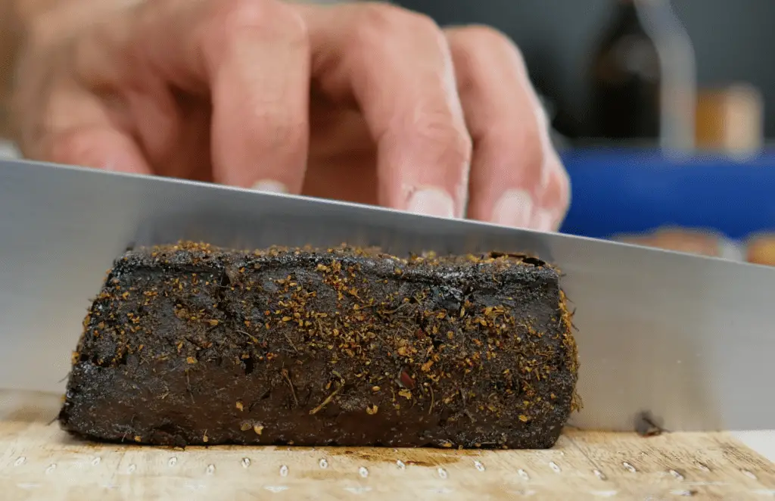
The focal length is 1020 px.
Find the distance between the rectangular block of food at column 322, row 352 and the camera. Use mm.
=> I'd estimate 200 mm.
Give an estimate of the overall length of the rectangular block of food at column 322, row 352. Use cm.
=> About 9.8 cm, I think.
